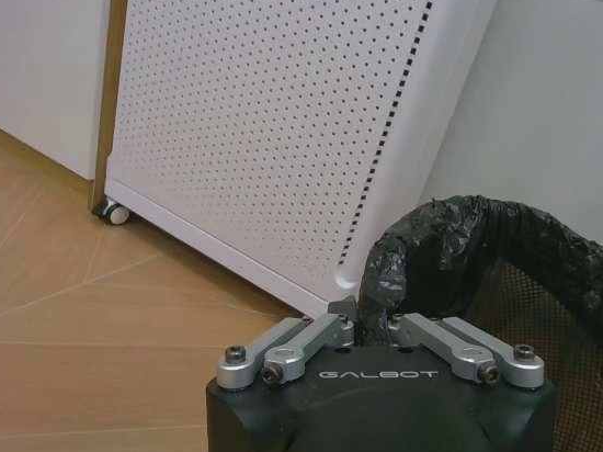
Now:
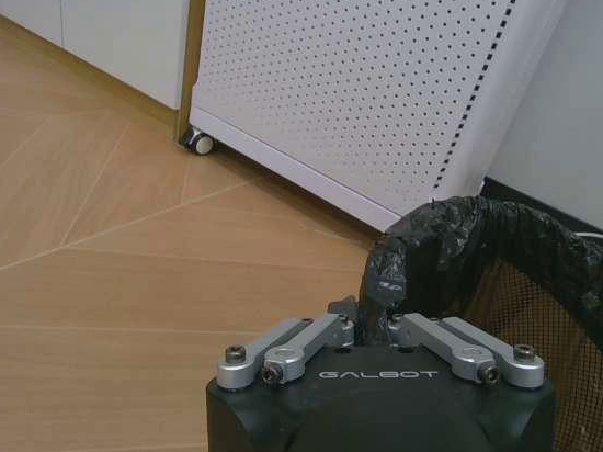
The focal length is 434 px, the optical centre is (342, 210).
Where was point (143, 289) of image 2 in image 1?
[23, 383]
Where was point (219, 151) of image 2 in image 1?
[135, 221]
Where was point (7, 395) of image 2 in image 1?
out of view
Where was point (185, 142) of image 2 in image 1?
[99, 212]
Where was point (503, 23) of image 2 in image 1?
[391, 114]
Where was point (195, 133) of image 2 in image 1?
[109, 203]
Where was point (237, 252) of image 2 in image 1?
[139, 333]
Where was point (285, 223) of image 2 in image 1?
[197, 297]
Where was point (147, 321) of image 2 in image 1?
[21, 423]
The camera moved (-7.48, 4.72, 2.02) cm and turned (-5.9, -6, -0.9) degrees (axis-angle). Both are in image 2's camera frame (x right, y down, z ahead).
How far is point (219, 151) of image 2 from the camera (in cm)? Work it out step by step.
Same point in image 1: (135, 221)
Lens distortion: small
With the camera's turn undone = (135, 221) rotated by (5.9, 6, 0.9) degrees = (188, 174)
Shift in x = 188 − 219 = -31 px
Pixels from centre = 188 − 342 = -154 px
Depth = (focal length × move right − pixels from centre × move ahead) ÷ shift = (434 × (-7.48) − (-154) × 2.02) ÷ (-31) = (-3246.32 − (-311.08)) ÷ (-31) = -2935.24 ÷ (-31) = 94.7 cm
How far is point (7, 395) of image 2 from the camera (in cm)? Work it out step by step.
Same point in image 1: out of view, so can't triangulate
Depth ≈ 40.1 cm
